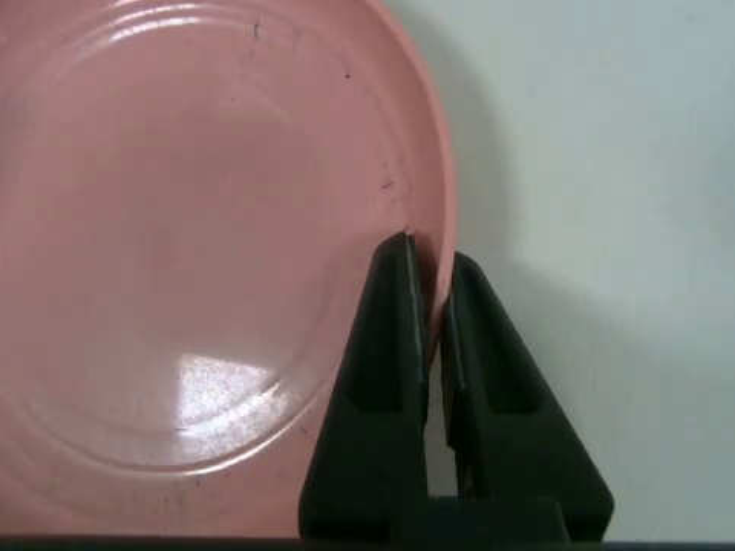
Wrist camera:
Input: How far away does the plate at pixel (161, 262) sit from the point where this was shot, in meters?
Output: 0.150 m
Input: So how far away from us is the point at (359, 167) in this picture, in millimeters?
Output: 140 mm
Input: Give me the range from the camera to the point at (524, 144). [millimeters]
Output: 143 mm
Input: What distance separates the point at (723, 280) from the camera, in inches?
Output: 5.0 in
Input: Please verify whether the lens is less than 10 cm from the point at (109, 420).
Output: Nope
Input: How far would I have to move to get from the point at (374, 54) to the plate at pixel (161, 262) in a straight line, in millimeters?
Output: 86 mm
